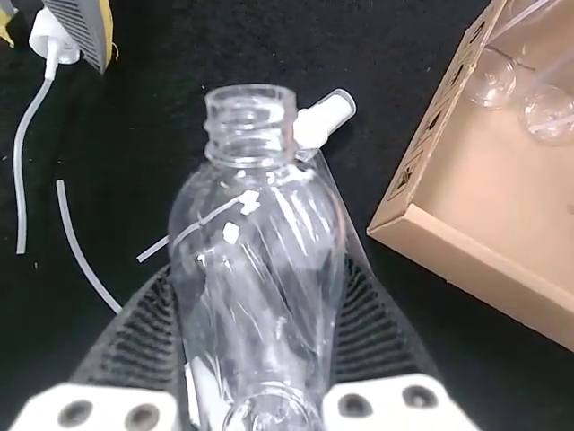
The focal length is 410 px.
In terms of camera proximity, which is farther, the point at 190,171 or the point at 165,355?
the point at 190,171

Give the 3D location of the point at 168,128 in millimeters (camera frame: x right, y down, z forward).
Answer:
(-60, -43, 216)

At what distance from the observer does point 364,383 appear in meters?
0.08

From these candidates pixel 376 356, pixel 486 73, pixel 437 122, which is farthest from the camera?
pixel 486 73

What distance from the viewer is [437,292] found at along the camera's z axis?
8.21 inches

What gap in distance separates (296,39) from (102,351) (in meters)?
0.19

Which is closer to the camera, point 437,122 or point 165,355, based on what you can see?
point 165,355

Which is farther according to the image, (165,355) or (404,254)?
(404,254)

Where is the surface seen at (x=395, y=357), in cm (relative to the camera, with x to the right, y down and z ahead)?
(2.5, 3.2, 9.0)

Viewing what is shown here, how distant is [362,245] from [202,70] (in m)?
0.13

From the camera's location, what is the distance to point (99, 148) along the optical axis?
8.33 inches

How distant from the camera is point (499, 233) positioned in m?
0.22

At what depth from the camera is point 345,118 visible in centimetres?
21.6

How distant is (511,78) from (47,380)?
0.29 m

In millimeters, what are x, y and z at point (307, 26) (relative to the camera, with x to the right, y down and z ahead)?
(14, -103, 230)

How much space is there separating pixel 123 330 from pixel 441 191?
0.18 meters

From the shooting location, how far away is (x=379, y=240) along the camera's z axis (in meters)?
0.21

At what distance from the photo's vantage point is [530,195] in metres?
0.22

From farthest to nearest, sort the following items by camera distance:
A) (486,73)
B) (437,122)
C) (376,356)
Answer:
(486,73) → (437,122) → (376,356)

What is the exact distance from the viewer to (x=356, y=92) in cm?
22.6

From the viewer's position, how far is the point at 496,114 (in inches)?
9.19

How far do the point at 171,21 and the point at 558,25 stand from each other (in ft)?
0.67

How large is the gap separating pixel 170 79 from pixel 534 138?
0.675 ft
